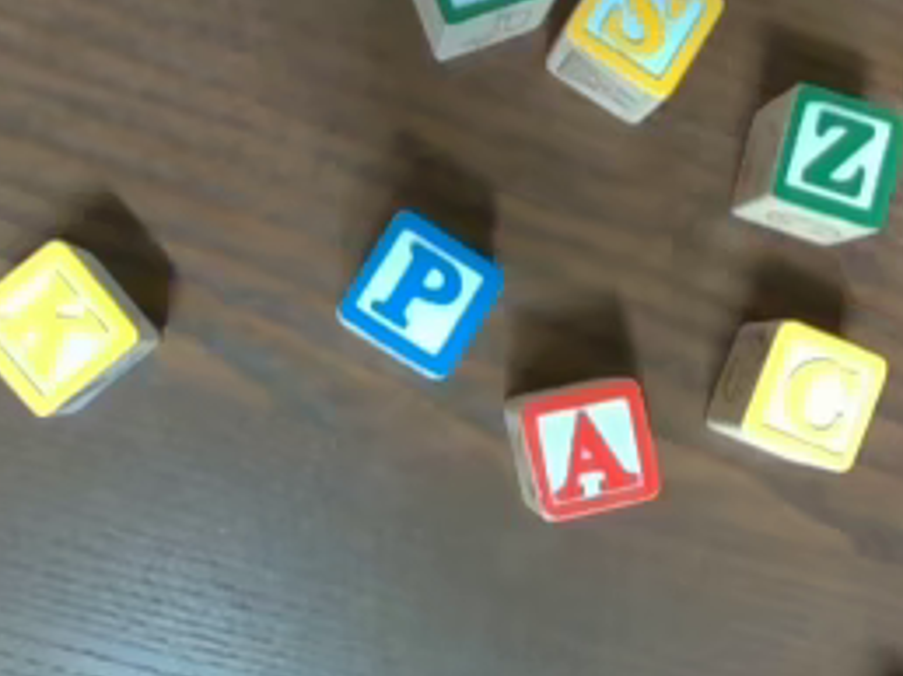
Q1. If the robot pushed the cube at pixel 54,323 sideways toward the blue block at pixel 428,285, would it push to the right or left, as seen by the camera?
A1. right

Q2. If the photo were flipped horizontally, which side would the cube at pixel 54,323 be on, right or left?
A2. right

